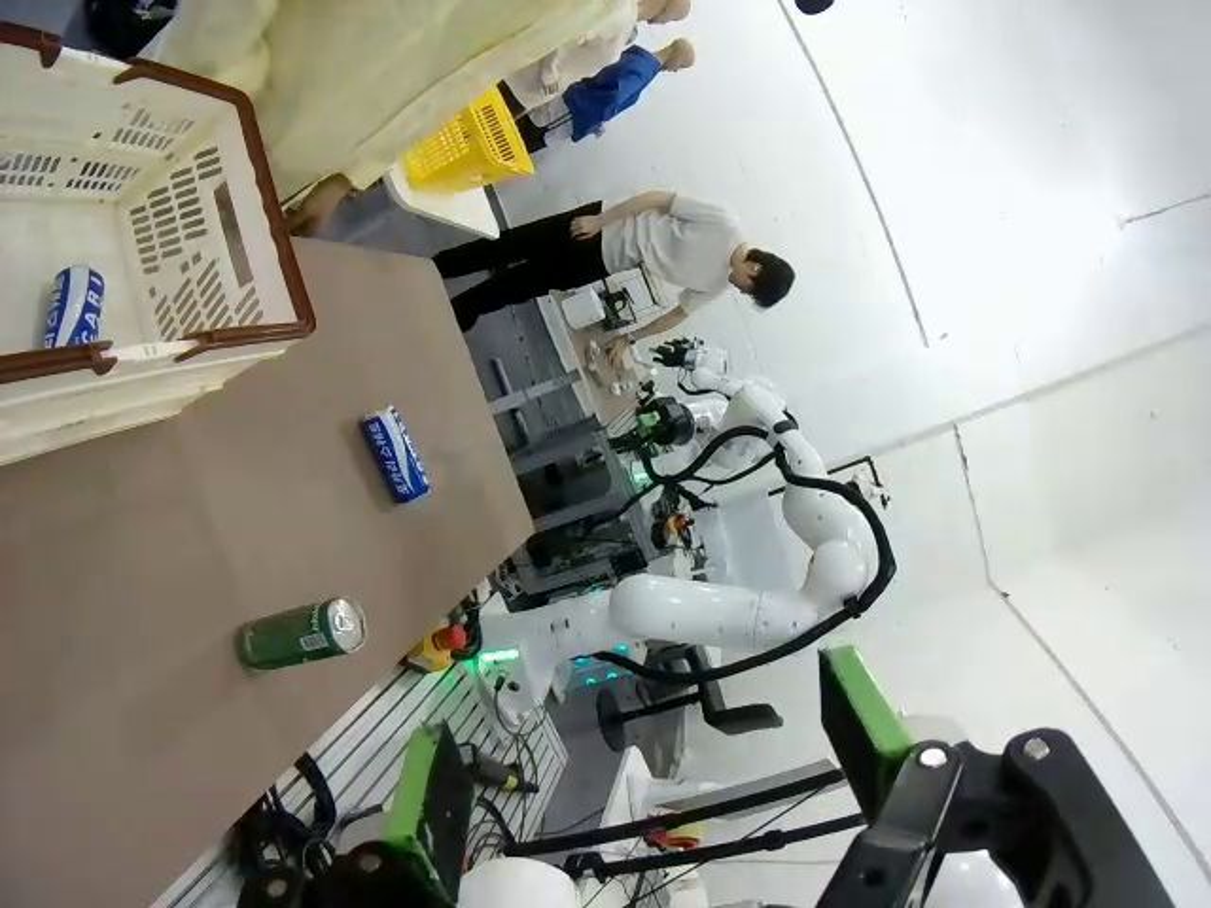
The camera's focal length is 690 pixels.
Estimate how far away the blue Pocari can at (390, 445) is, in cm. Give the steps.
True span ≈ 14.8 cm
Edges: (376, 413), (414, 497)
Span in pixels = √((414 − 376)² + (497 − 413)²) = 92 px
Distance = focal length × true span / span in pixels = 690 × 14.8 / 92 = 111.0 cm
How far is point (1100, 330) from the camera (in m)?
2.748
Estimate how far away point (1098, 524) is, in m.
2.974
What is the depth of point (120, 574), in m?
0.506
